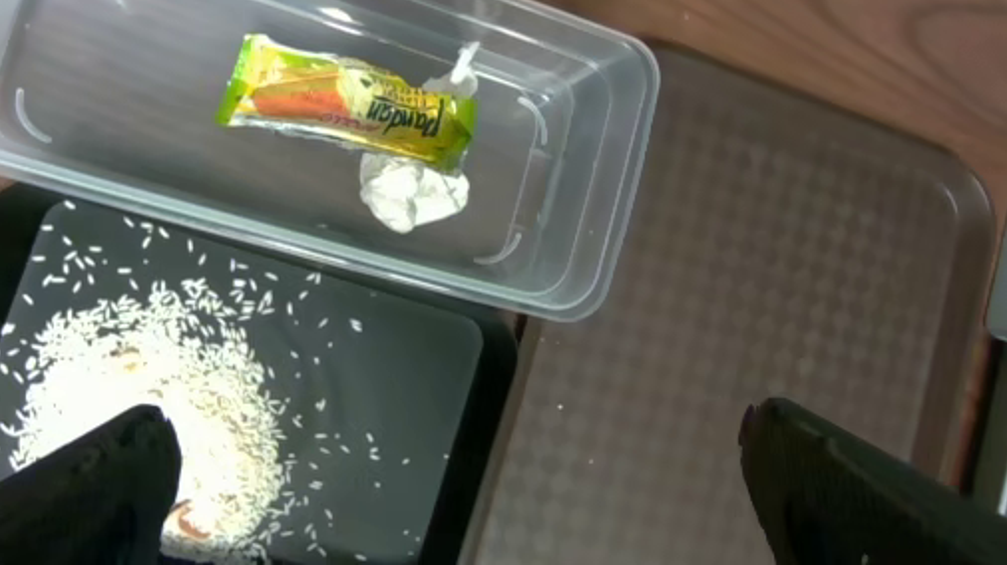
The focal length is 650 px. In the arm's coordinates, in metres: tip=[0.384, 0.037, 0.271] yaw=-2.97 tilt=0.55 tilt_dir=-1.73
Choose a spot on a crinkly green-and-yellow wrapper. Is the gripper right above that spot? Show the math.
Crinkly green-and-yellow wrapper: at (305, 94)
Where the gripper would land: (353, 297)
Offset right in the image ≈ -0.028 m
Offset up in the image ≈ 0.107 m
Image right, in the arm's axes = (cos(yaw), sin(yaw)) = (cos(-2.97), sin(-2.97)) = (-0.985, -0.171)
Image up, in the arm's axes = (-sin(yaw), cos(yaw)) = (0.171, -0.985)
Move = offset right * image right + offset up * image up = -0.028 * (-0.985, -0.171) + 0.107 * (0.171, -0.985) = (0.046, -0.101) m
Target = tip + move = (0.384, 0.037) + (0.046, -0.101) = (0.430, -0.064) m
Length of the move = sqrt(0.046^2 + (-0.101)^2) = 0.111 m
Lined up (within 0.02 m)? 0.111 >= 0.02, so no
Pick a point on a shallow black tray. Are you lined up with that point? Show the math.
Shallow black tray: at (412, 378)
Where the gripper would land: (353, 297)
Offset right in the image ≈ 0.035 m
Offset up in the image ≈ -0.047 m
Image right, in the arm's axes = (cos(yaw), sin(yaw)) = (cos(-2.97), sin(-2.97)) = (-0.985, -0.171)
Image up, in the arm's axes = (-sin(yaw), cos(yaw)) = (0.171, -0.985)
Move = offset right * image right + offset up * image up = 0.035 * (-0.985, -0.171) + (-0.047) * (0.171, -0.985) = (-0.043, 0.040) m
Target = tip + move = (0.384, 0.037) + (-0.043, 0.040) = (0.341, 0.077) m
Length of the move = sqrt((-0.043)^2 + 0.040^2) = 0.059 m
Lined up (within 0.02 m)? 0.059 >= 0.02, so no
